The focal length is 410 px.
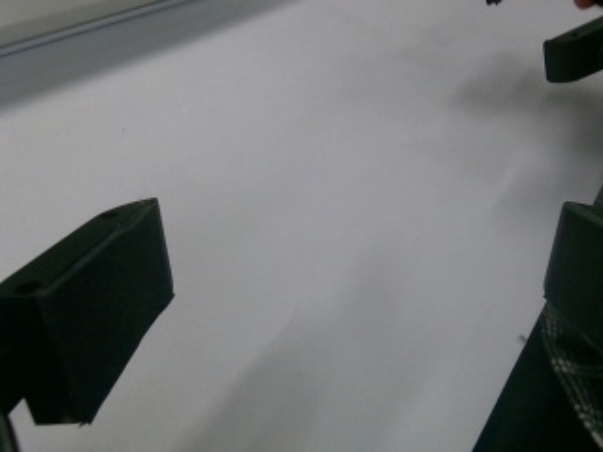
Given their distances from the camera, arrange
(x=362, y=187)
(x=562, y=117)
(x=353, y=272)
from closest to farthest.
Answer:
(x=353, y=272)
(x=362, y=187)
(x=562, y=117)

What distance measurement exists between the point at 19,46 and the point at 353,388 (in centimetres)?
25.7

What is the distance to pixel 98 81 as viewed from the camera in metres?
0.23

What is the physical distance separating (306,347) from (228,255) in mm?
50

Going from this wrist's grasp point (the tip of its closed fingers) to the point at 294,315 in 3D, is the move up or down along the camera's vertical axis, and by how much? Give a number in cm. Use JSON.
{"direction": "down", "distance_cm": 3.2}

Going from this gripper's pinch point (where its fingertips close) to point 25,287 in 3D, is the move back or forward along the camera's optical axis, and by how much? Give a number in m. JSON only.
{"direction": "back", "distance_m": 0.047}

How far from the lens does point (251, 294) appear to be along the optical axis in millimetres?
162

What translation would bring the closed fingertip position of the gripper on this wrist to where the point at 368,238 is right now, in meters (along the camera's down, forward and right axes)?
(0.004, 0.073, 0.013)

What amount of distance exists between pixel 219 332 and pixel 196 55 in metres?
0.19

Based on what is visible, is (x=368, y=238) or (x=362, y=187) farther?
(x=362, y=187)

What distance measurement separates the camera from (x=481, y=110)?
257 millimetres

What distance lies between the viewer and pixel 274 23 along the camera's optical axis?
0.973 ft

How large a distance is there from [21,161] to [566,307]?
21.9 centimetres

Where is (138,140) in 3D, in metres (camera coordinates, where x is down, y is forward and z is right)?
(-0.043, 0.209, -0.081)

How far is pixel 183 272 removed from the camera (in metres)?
0.17

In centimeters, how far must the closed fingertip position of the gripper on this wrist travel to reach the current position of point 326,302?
5.9

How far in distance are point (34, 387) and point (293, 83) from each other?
0.731ft

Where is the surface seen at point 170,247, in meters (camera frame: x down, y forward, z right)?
(0.009, 0.172, -0.053)

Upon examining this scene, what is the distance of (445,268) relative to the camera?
0.18 m

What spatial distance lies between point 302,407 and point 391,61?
237 millimetres

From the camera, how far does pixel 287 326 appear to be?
15.4 cm

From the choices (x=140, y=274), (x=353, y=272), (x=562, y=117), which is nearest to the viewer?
(x=140, y=274)

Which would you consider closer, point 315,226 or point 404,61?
point 315,226

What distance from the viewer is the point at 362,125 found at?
0.770 ft

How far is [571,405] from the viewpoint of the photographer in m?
0.14

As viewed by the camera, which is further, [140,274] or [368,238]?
[368,238]

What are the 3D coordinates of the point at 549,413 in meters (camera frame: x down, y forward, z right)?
(0.068, 0.142, 0.090)
